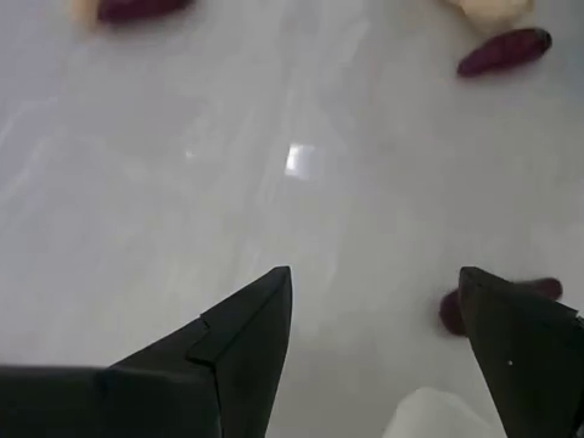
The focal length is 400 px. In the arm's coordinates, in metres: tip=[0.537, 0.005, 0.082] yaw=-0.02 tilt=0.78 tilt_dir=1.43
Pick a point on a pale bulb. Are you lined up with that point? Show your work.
Pale bulb: pixel (448, 413)
Where the gripper would land if lowered vertically: (346, 332)
Error right in the image ≈ 0.044 m
Error up in the image ≈ -0.033 m
Image right, in the arm's axes = (cos(yaw), sin(yaw)) = (cos(-0.02), sin(-0.02)) = (1.000, -0.020)
Image up, in the arm's axes = (-sin(yaw), cos(yaw)) = (0.020, 1.000)
Move = error right × image right + error up × image up = 0.044 × (1.000, -0.020) + (-0.033) × (0.020, 1.000) = (0.043, -0.034) m
New position = tip + move = (0.537, 0.005) + (0.043, -0.034) = (0.580, -0.029) m
Length of the move = √(0.043² + (-0.034)²) = 0.055 m
Lined up (within 0.02 m)? 0.055 ≥ 0.02, so no
